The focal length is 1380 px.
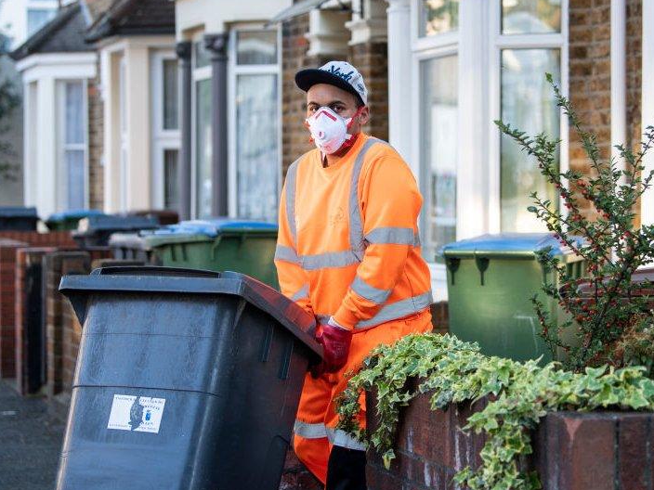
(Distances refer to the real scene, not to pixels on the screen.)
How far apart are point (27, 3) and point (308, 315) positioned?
29.2m

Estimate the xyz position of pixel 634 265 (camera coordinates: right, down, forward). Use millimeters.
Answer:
(909, 62, 4068)

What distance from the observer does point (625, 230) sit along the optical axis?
13.3 feet

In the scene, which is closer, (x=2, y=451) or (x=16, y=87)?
(x=2, y=451)

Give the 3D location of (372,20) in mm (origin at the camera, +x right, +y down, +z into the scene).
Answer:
(373, -1818, 11182)

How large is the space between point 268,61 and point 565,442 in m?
11.1

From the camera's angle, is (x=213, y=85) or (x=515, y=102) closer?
(x=515, y=102)

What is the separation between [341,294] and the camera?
4.86m

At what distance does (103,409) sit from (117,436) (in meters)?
0.11

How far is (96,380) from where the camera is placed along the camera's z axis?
168 inches

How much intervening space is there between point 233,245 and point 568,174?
5.01 metres

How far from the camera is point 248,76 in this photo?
1420cm

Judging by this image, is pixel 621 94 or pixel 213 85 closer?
pixel 621 94

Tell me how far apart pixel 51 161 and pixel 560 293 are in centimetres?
1956

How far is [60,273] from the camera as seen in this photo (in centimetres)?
941

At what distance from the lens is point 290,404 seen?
4410 millimetres

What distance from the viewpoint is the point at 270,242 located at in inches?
357

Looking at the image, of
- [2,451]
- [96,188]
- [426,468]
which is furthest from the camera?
[96,188]

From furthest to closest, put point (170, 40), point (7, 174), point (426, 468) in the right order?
point (7, 174), point (170, 40), point (426, 468)

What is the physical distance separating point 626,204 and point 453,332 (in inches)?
105

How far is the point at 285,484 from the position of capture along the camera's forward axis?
5.18m

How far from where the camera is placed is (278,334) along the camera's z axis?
4310mm

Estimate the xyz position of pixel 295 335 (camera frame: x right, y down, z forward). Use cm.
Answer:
(-10, 29, 435)
